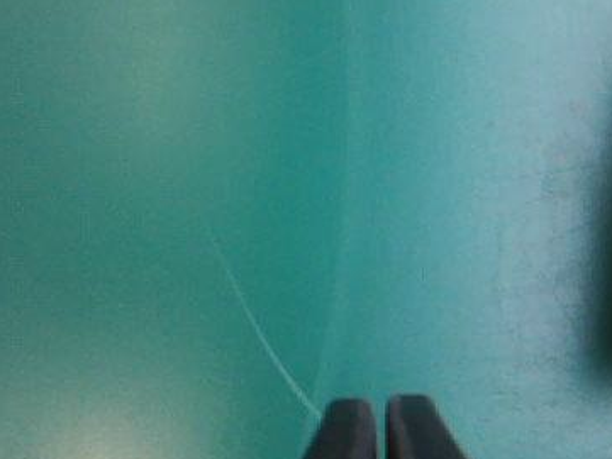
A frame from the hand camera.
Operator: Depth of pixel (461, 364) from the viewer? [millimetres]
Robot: 348
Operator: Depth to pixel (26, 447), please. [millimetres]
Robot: 361
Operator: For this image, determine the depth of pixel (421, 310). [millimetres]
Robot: 356
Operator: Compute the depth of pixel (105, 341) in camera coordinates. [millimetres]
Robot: 370
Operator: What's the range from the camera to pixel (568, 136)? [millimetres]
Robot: 370
